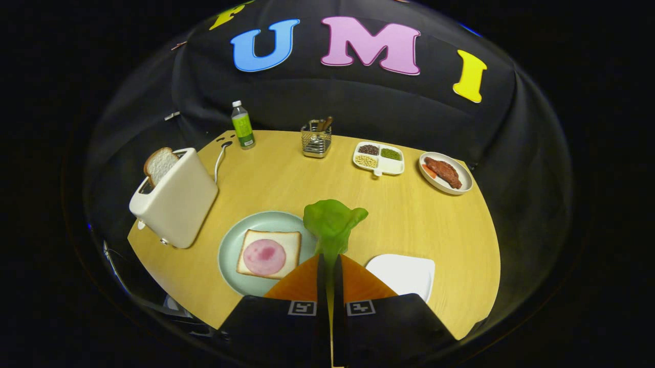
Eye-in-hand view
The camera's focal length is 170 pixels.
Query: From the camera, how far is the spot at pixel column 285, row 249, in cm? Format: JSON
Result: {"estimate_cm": 26.8}
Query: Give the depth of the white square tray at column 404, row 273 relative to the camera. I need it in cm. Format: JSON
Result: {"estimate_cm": 24.7}
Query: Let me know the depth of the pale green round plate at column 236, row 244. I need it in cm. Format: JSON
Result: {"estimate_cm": 27.7}
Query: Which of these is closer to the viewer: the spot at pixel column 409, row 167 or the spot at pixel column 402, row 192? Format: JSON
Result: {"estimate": "spot at pixel column 402, row 192"}
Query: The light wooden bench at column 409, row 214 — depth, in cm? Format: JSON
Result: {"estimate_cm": 35.0}
